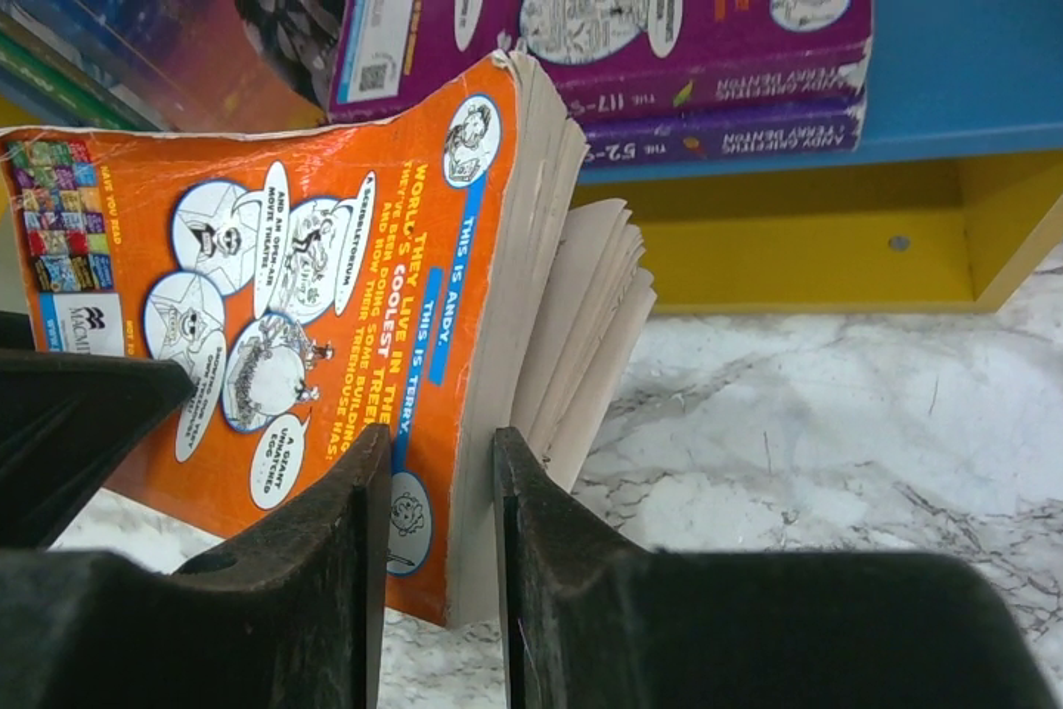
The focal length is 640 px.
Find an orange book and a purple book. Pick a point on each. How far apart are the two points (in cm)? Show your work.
Orange book: at (315, 262), depth ≈ 18.8 cm
Purple book: at (645, 58), depth ≈ 22.1 cm
Offset across the image ≈ 13.1 cm
Depth offset = 22.1 - 18.8 = 3.3 cm
Distance = √(offset across the image² + depth offset²) = √(13.1² + 3.3²) = 13.5 cm
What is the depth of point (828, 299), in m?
0.342
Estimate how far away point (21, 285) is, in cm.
50.6
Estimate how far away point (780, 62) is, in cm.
20.5
